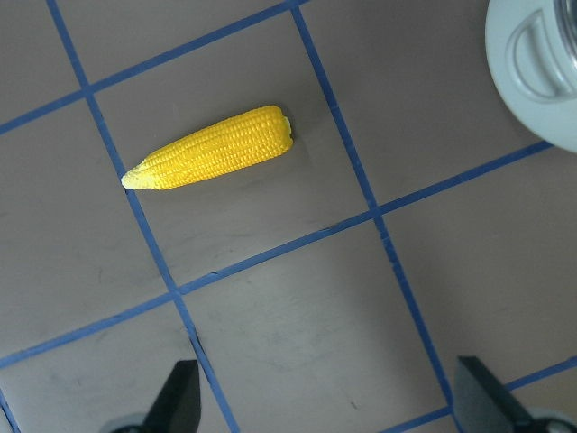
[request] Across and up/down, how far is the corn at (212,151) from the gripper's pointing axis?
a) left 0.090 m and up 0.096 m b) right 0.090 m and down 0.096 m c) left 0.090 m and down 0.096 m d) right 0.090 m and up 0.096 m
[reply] a
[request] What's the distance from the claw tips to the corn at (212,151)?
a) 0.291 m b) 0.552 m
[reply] a
